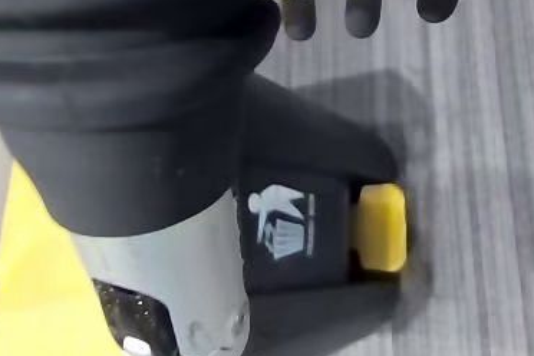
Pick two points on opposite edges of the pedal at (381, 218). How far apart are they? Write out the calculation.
True size ≈ 12.1 cm
Edges: (381, 184), (381, 272)
Size in the image = 272 − 184 = 88 px
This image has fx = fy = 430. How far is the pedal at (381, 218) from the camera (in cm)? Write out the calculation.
Depth = focal length × true size / size in the image = 430 × 12.1 / 88 = 59.1 cm
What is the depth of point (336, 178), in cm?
54.6
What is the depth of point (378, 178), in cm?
63.7
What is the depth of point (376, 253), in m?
0.61
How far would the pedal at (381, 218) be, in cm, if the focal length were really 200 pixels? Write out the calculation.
Depth = focal length × true size / size in the image = 200 × 12.1 / 88 = 27.5 cm
